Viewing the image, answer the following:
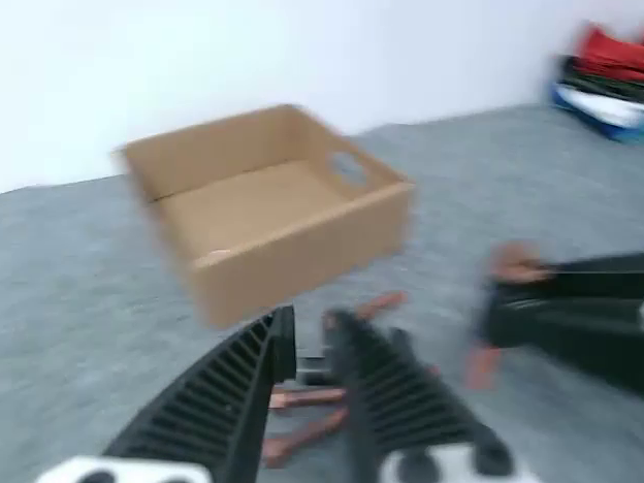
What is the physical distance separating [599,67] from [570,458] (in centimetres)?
53.8

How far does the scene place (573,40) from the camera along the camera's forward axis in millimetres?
653

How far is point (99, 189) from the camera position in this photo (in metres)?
0.48

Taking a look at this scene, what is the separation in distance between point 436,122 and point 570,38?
0.23 m

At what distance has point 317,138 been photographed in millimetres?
480

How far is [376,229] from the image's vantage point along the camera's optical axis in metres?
0.38

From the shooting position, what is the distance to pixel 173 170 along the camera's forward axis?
451 mm

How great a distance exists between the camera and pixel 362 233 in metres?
0.37

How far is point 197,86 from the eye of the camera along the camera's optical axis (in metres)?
0.48

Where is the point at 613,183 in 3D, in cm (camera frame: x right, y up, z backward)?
(32.1, 6.4, -51.4)

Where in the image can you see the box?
[306,252]

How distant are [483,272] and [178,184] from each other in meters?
0.30

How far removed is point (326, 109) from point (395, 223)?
22.8cm

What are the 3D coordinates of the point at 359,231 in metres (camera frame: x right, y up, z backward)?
(0.030, 0.008, -0.369)

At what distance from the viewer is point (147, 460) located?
3.06 inches

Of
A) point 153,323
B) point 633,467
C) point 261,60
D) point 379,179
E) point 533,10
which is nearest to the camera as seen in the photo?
point 633,467

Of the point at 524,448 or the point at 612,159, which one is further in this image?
the point at 612,159
